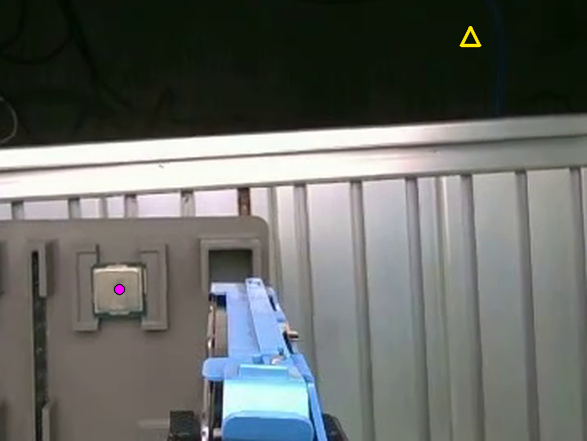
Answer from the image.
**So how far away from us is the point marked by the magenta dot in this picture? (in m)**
around 0.420 m

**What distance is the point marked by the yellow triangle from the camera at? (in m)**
around 1.323 m

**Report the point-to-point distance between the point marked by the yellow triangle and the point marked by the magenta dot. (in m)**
around 1.104 m

